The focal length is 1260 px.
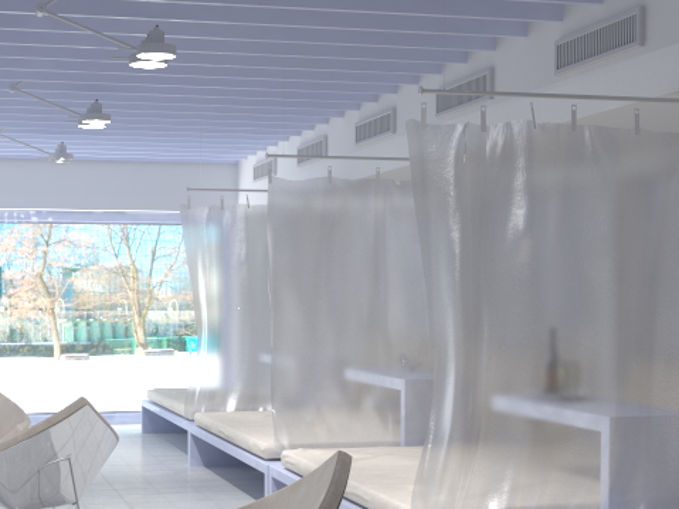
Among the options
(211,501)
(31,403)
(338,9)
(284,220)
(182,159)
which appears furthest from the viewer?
(31,403)

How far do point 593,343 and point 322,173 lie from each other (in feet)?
15.3

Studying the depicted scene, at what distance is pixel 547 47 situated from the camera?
6016mm

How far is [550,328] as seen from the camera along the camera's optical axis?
4.83 metres

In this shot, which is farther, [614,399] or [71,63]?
[71,63]

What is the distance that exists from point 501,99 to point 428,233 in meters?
1.92

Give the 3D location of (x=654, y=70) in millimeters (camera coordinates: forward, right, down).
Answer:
(5159, 1229, -717)

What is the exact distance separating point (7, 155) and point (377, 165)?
443cm

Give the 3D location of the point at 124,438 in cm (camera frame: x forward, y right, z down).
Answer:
(1046, -182, 156)

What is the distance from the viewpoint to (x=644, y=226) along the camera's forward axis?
4.99 m

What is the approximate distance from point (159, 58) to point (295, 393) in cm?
217

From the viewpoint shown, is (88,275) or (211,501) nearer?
(211,501)

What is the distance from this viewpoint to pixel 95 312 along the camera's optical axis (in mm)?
13195

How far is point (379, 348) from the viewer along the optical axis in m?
6.99

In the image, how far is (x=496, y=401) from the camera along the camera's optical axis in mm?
4780

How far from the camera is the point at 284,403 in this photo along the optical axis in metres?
6.79

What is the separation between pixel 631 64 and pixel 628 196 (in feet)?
2.27

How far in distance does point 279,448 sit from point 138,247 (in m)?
6.98

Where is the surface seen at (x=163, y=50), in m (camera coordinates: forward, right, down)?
(5.31, -0.74, -0.86)

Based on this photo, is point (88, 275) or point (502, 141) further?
point (88, 275)

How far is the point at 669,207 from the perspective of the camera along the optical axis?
16.6 ft

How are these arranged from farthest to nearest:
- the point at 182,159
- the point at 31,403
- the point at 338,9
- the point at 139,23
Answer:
the point at 31,403 → the point at 182,159 → the point at 139,23 → the point at 338,9

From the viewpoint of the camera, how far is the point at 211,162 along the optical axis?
38.7 feet
